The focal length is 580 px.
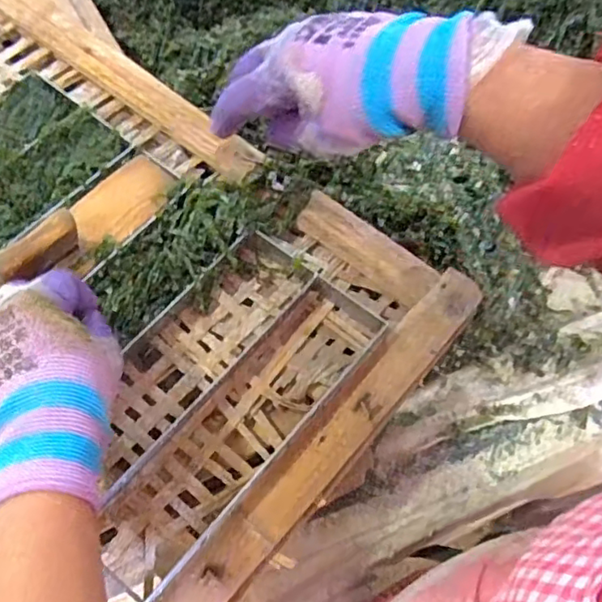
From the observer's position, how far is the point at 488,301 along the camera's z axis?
585 mm

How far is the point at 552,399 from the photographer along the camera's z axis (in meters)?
0.541

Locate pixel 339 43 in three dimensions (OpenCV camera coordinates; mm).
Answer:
(16, -128, 322)

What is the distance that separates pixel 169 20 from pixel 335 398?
0.491 m

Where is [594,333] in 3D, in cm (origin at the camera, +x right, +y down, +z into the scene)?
(27.4, 3.8, 60.1)

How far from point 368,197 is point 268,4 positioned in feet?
0.883

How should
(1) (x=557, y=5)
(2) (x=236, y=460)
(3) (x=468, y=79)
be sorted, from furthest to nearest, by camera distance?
1. (1) (x=557, y=5)
2. (2) (x=236, y=460)
3. (3) (x=468, y=79)

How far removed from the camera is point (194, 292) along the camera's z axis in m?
0.401

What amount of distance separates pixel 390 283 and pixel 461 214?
0.147 m

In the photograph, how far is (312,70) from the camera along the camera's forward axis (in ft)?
1.059

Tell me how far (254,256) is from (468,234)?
22.8 cm

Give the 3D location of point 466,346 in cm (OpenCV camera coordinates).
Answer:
(15.3, 4.9, 58.3)

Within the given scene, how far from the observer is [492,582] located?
308 mm

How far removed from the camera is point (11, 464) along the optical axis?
0.230 meters

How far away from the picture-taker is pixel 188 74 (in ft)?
2.028

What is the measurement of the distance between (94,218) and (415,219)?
0.279 metres

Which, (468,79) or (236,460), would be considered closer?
(468,79)

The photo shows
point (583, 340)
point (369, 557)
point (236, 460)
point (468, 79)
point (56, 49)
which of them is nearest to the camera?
point (468, 79)

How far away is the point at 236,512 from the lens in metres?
0.344

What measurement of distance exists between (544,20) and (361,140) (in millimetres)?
459

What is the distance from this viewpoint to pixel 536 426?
1.710 feet

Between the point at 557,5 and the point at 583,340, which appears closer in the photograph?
the point at 583,340
